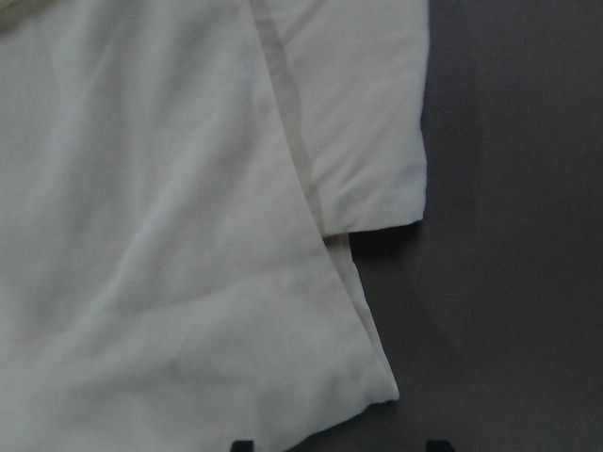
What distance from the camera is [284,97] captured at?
0.161 metres

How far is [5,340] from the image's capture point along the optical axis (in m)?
0.173

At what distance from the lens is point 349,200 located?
0.154 metres

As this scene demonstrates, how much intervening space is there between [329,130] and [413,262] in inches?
2.29

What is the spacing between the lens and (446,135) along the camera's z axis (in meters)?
0.160

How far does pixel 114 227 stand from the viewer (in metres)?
0.168

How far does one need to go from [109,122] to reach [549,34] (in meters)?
0.165

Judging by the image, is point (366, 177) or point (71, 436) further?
point (71, 436)

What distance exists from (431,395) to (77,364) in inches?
5.48

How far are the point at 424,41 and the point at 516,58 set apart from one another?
0.034 m

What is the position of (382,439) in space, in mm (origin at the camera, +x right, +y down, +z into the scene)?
(31, 83, 168)

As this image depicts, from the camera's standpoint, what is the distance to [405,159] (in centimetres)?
15.4

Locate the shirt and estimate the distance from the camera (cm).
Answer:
(170, 234), 16.7 cm

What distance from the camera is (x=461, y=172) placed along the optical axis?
161 mm

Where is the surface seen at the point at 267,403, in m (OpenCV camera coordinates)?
(-0.014, 0.070, 0.170)

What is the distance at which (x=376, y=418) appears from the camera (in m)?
0.168
